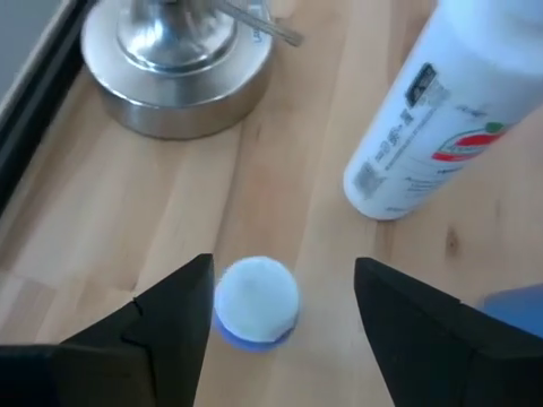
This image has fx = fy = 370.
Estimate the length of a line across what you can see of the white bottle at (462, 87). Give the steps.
Real size ~ 4.7 cm
Opposite edges: (420, 35), (501, 135)
Apparent size = sqrt((501 - 420)**2 + (135 - 35)**2) = 129 px
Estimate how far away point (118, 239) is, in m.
0.22
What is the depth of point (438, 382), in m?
0.07
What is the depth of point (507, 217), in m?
0.23
